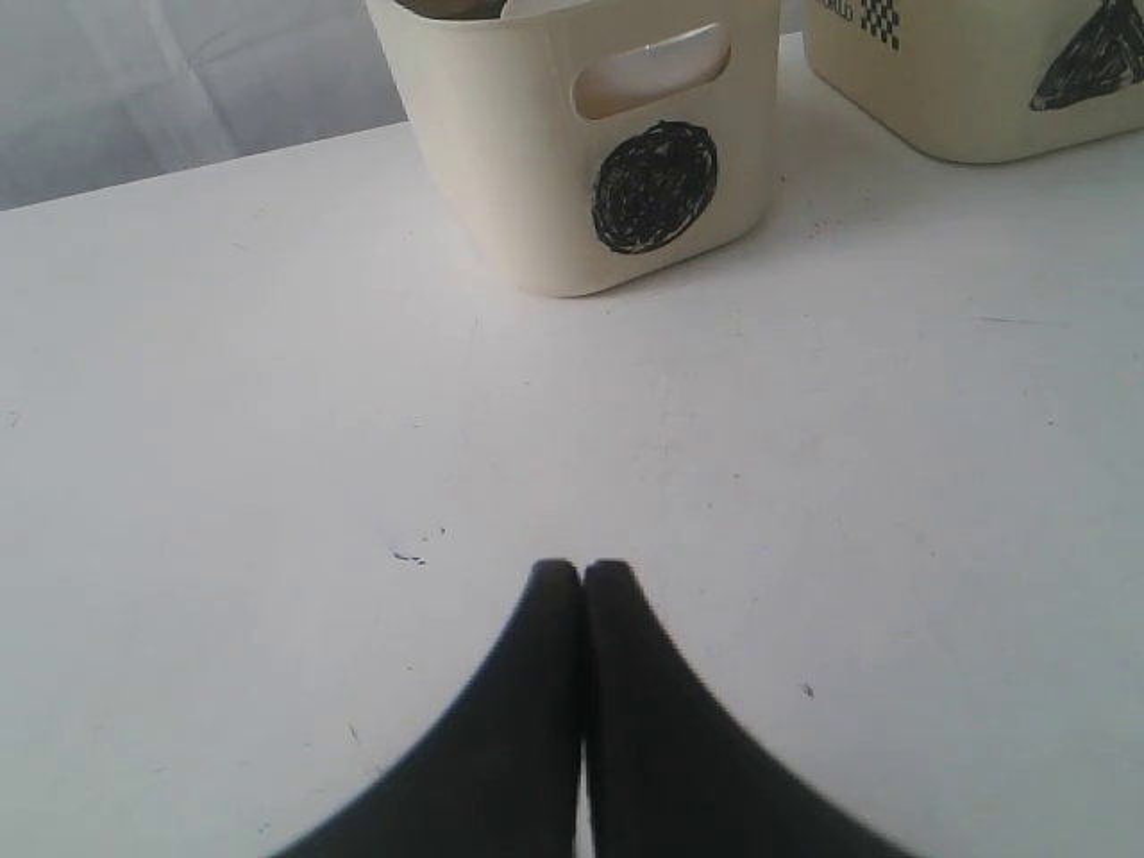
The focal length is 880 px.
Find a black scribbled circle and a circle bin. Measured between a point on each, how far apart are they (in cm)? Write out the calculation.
Black scribbled circle: pixel (656, 183), depth ≈ 42.0 cm
Circle bin: pixel (590, 186), depth ≈ 40.7 cm
Offset across the image ≈ 3.2 cm
Depth offset = 42.0 - 40.7 = 1.3 cm
Distance = √(offset across the image² + depth offset²) = √(3.2² + 1.3²) = 3.5 cm
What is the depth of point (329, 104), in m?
0.734
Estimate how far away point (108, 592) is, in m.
0.341
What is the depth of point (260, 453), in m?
0.394
